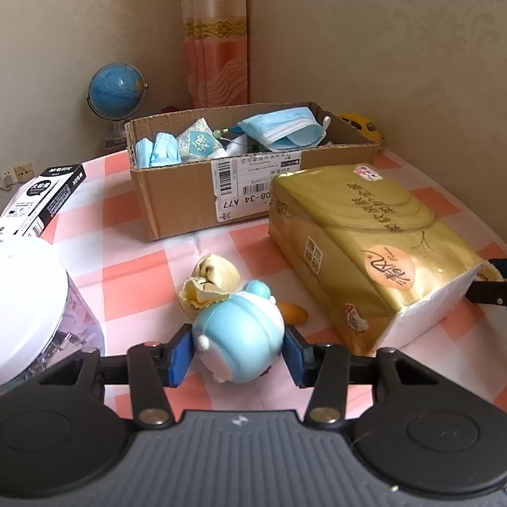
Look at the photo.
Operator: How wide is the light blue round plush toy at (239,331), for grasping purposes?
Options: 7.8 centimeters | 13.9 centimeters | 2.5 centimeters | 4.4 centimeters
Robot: 4.4 centimeters
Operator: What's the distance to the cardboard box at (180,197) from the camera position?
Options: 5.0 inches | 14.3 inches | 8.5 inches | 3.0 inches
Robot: 8.5 inches
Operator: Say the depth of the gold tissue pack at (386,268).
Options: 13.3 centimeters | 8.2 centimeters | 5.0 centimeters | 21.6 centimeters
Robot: 13.3 centimeters
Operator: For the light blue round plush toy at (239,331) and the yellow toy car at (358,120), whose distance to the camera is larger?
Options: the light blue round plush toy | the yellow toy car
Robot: the yellow toy car
